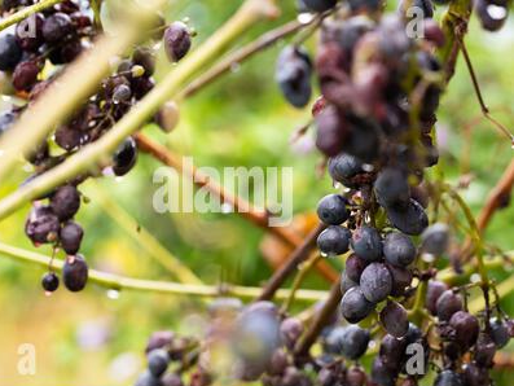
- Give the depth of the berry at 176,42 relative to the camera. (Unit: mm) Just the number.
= 458
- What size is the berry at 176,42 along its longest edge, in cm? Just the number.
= 1.4
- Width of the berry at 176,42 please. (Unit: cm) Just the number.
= 0.9
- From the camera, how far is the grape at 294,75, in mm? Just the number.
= 389
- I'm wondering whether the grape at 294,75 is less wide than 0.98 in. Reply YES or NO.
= YES
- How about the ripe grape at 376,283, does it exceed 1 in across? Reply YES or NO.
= NO
